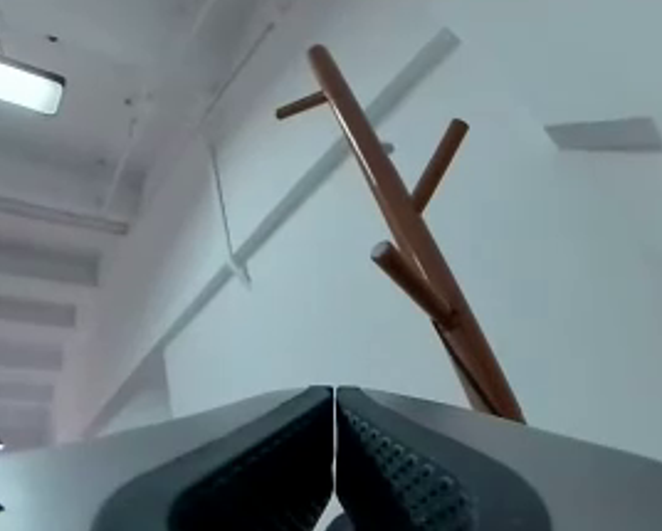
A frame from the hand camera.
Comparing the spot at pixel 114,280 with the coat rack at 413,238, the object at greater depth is the spot at pixel 114,280.
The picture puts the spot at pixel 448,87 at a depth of 3.1 ft.
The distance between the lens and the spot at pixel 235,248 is 5.1 ft.
